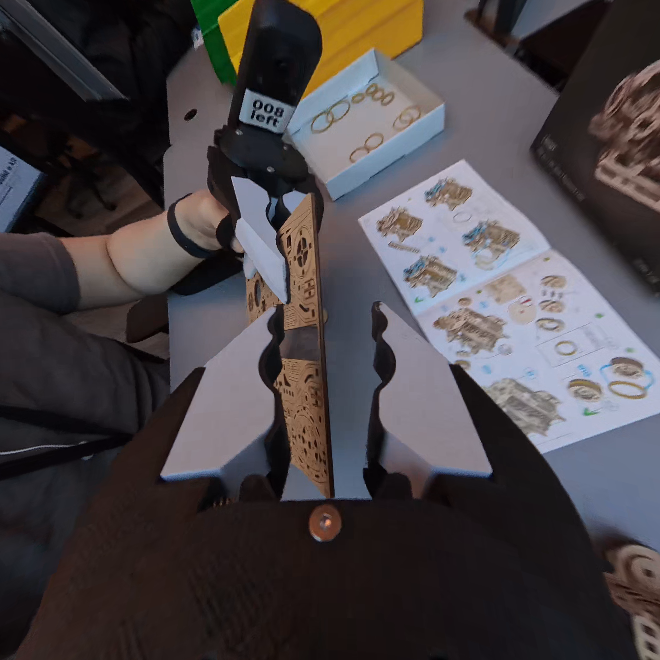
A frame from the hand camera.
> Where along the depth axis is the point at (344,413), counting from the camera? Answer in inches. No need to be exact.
Approx. 11 inches
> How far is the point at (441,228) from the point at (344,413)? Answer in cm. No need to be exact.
Approx. 23 centimeters
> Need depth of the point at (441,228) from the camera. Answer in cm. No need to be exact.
Approx. 31 centimeters
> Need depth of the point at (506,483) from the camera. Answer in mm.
Approx. 60 millimeters
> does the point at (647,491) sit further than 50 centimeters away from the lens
No
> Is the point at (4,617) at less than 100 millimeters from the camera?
No
